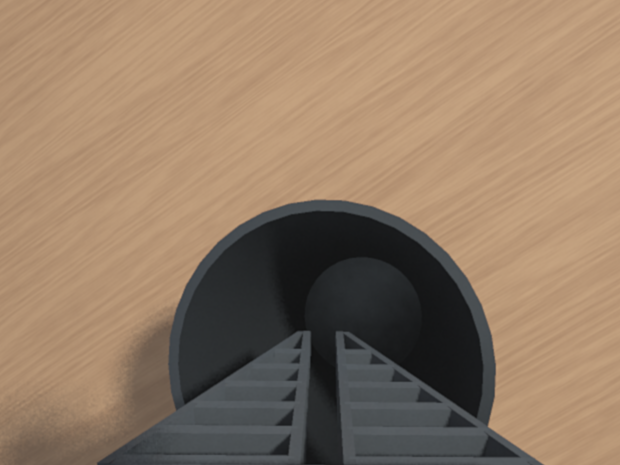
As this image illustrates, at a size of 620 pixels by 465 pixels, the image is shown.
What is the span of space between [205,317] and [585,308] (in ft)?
0.55

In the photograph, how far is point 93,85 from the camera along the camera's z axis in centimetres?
26.5

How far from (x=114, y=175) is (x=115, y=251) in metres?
0.04

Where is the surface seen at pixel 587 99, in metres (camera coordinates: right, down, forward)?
(0.125, -0.060, 0.211)

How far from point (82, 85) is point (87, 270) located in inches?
3.97

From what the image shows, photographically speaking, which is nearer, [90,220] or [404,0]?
[404,0]

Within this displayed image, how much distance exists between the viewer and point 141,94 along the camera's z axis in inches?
10.17

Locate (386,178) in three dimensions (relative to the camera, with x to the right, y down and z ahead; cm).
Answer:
(3.7, -2.6, 22.9)

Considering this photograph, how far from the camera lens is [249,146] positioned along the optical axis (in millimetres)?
244

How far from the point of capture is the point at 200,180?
0.817ft

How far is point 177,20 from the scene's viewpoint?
0.839 feet

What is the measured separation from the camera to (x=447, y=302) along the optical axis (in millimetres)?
147

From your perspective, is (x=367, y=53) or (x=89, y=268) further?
(x=89, y=268)

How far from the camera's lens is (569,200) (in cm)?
21.1

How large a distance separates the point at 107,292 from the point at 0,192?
0.09m

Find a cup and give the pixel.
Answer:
[326,294]

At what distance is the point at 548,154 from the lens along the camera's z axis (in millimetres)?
214

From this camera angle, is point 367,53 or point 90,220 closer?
point 367,53
